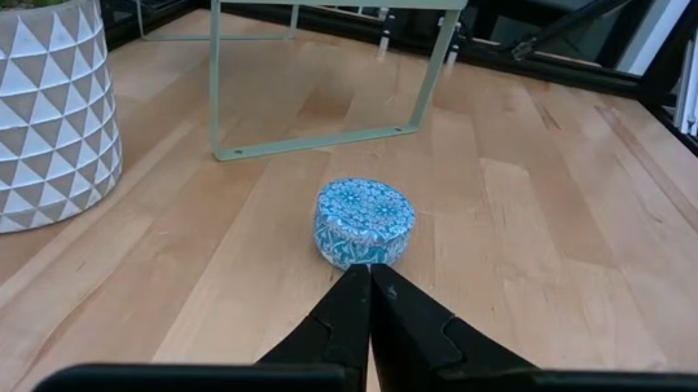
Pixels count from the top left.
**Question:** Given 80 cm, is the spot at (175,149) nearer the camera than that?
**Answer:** yes

